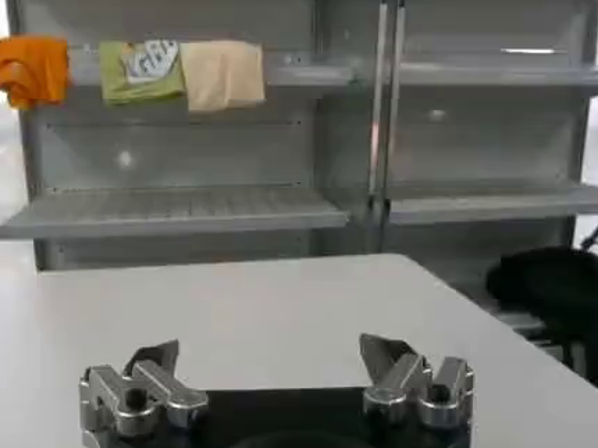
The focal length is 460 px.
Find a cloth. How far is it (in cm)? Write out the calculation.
Location: (25, 66)
Edges: (23, 37), (28, 107)
Span in pixels = √((28 - 23)² + (107 - 37)²) = 70 px
Actual span ≈ 15.1 cm
Distance from the camera = focal length × actual span / span in pixels = 460 × 15.1 / 70 = 99.2 cm
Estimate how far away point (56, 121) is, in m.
1.386
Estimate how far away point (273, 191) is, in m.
1.443
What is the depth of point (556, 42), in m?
1.609
